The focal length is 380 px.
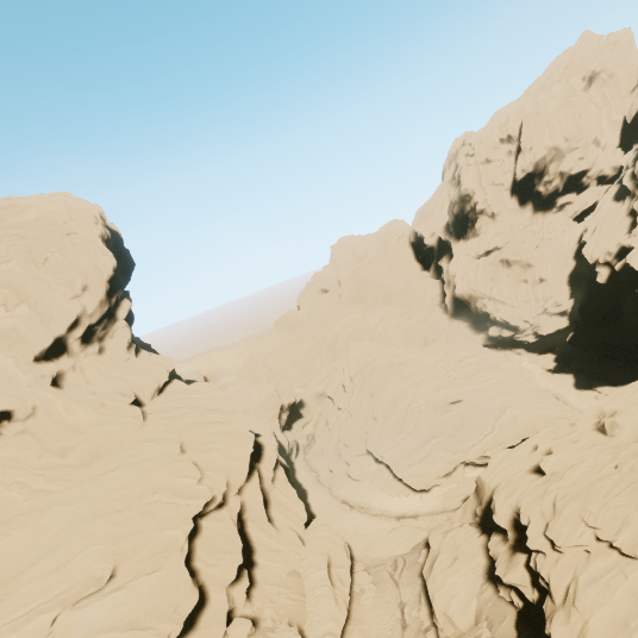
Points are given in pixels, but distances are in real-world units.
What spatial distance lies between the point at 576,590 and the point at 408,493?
27.5 meters

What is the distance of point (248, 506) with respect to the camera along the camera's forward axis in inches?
1181

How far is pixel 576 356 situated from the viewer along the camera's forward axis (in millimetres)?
62340

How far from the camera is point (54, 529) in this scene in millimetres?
23216

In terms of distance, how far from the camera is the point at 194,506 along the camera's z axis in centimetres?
2567

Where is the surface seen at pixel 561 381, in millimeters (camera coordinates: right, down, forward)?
(37282, 9634, 61534)

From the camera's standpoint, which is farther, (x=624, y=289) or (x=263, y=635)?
(x=624, y=289)

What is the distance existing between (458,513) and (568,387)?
123ft

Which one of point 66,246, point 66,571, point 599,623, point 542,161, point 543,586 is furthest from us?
point 542,161

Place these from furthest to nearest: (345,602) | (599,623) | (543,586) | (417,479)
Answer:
(417,479) > (345,602) > (543,586) > (599,623)

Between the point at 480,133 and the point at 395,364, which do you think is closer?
the point at 395,364

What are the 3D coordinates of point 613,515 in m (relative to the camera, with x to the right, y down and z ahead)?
(12.84, 8.62, 17.69)

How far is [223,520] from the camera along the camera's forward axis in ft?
88.3

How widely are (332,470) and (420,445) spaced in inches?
525

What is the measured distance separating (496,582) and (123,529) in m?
22.8

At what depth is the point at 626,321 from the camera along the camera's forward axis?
168 feet

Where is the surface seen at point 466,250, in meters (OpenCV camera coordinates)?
(27.16, -12.80, 72.46)

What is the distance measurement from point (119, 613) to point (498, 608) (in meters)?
21.0

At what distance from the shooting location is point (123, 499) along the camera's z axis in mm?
25010

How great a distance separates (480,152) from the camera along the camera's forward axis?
2525 inches

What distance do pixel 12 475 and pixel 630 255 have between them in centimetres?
6095

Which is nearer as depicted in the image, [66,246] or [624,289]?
[66,246]

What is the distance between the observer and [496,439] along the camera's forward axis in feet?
146
